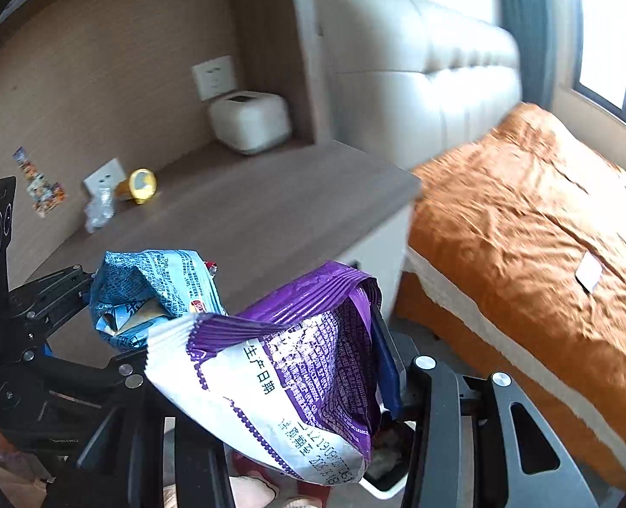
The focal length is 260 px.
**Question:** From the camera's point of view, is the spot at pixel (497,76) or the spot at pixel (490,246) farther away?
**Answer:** The spot at pixel (497,76).

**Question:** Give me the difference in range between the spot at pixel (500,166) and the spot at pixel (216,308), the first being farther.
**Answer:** 63.7 centimetres.

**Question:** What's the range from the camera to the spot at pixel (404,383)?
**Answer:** 7.3 centimetres.

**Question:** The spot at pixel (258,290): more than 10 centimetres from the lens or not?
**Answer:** Yes.

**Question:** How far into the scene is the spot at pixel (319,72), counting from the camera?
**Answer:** 35.0 centimetres.

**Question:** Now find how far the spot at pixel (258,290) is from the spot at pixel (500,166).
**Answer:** 99.1 centimetres.

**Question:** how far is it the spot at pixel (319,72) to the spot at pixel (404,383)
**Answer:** 43.3 centimetres.

